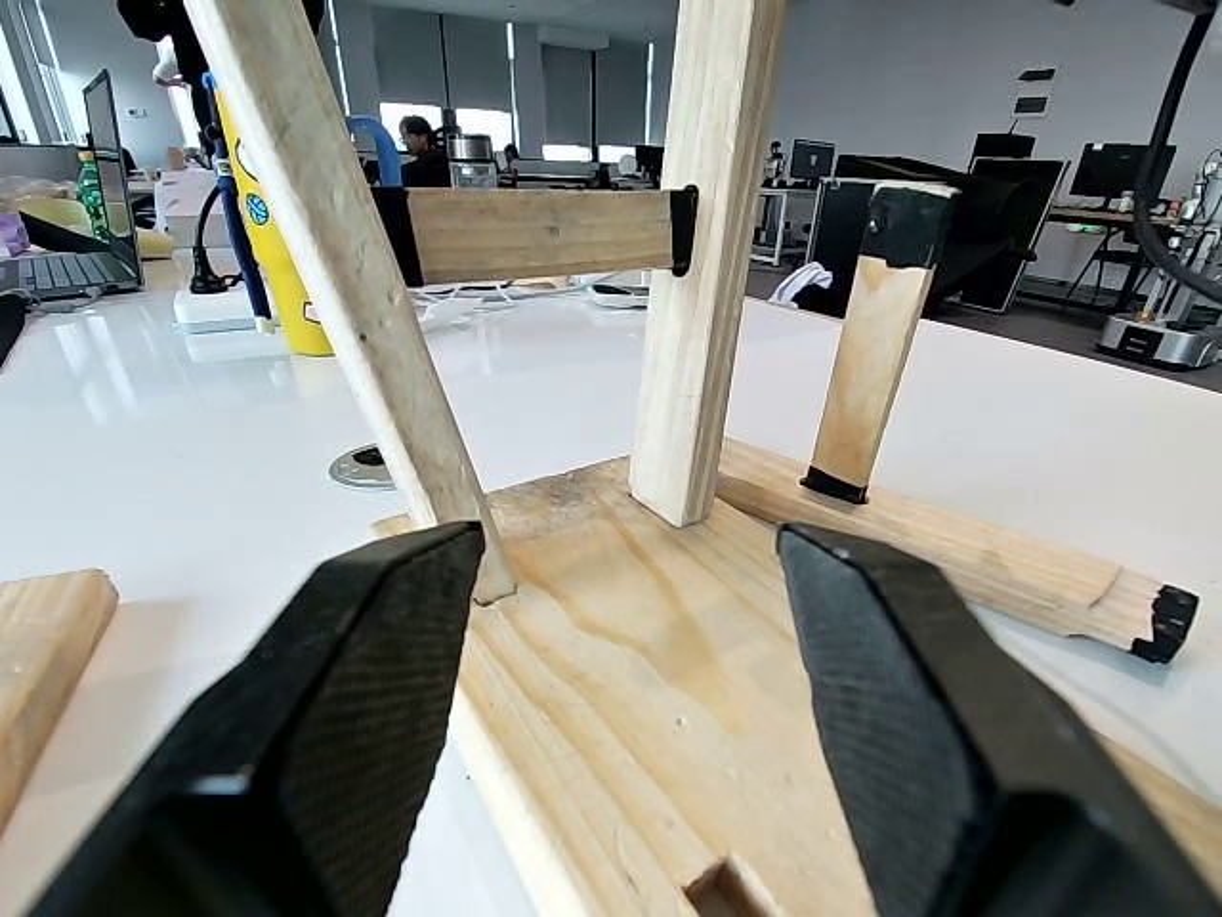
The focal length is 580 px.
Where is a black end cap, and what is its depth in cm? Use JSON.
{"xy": [1173, 612], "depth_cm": 20.5}
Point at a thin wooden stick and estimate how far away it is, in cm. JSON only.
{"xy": [260, 48], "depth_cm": 11.6}
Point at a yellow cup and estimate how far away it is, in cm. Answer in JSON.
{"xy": [298, 319], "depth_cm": 50.0}
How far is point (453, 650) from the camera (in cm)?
8.9
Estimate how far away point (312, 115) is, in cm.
12.4
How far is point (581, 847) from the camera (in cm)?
11.9
